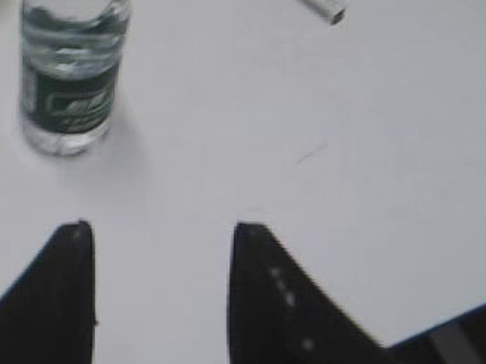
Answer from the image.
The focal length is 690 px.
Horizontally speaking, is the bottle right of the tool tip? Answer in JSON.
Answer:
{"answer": false}
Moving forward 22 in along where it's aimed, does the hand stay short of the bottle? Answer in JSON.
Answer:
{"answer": false}
